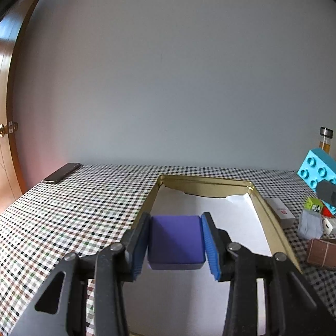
Compute the norm of the vector from the dark flat phone-like slab at column 62, row 172 to the plain grey wall at column 179, row 90.
[A] 47.5 centimeters [B] 97.6 centimeters
A
Check which of the surface at column 79, row 118 and the surface at column 271, row 108 is farther from the camera.
[A] the surface at column 271, row 108 [B] the surface at column 79, row 118
B
I want to know how far the plain grey wall at column 179, row 90 is from the camera.
[A] 27.0 centimeters [B] 80.2 centimeters [C] 46.6 centimeters [D] 15.7 centimeters
C
What is the distance between the surface at column 85, row 77 and the surface at column 132, row 185, measured point to point?
[A] 214.9 centimeters [B] 20.6 centimeters [C] 45.0 centimeters [D] 98.4 centimeters
C
Work out how much farther the surface at column 85, row 77 lies from the camera than the surface at column 251, row 217 does.
[A] 11.9 centimeters [B] 6.7 centimeters [C] 21.1 centimeters
C
depth of the dark flat phone-like slab at column 62, row 172
[A] 45.1 centimeters [B] 25.9 centimeters
A
